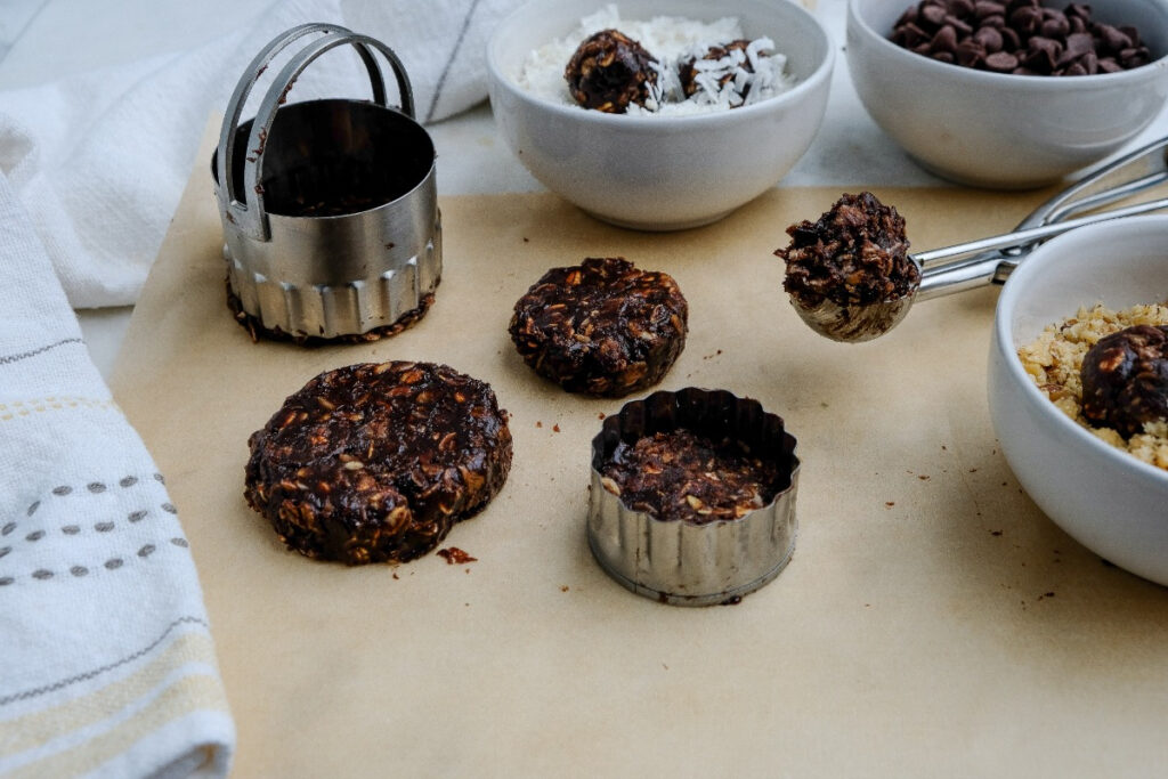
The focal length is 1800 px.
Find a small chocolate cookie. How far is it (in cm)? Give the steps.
Location: (378, 460)
Edges: (244, 495), (505, 425)
Size in pixels = √((505 - 244)² + (495 - 425)²) = 270 px
True size ≈ 7.0 cm
Depth = focal length × true size / size in pixels = 1800 × 7.0 / 270 = 46.7 cm
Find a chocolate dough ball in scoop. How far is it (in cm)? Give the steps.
Location: (850, 269)
Edges: (843, 340), (859, 194)
Size in pixels = √((859 - 843)² + (340 - 194)²) = 147 px
True size ≈ 4.0 cm
Depth = focal length × true size / size in pixels = 1800 × 4.0 / 147 = 49.0 cm
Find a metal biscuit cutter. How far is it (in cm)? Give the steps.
Location: (329, 201)
Edges: (309, 26), (340, 339)
Size in pixels = √((340 - 309)² + (339 - 26)²) = 315 px
True size ≈ 9.3 cm
Depth = focal length × true size / size in pixels = 1800 × 9.3 / 315 = 53.1 cm
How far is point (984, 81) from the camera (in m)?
0.556
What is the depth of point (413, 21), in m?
0.646
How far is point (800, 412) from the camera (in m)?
0.508
